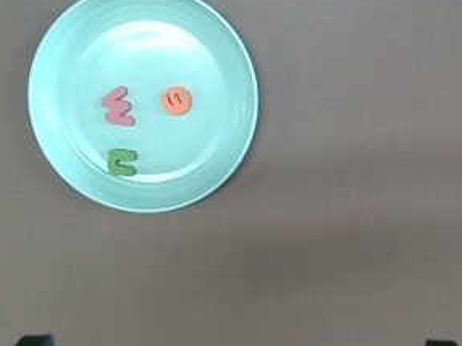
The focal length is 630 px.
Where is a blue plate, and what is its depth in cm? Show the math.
Pixel: (141, 83)
Endpoints: (29, 97), (257, 97)
Size in the image = 257 - 29 = 228 px
Real size: about 19.8 cm
Depth = focal length * real size / size in the image = 630 * 19.8 / 228 = 54.7 cm
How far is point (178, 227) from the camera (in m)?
0.580
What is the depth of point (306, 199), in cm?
57.8
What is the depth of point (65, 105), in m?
0.559
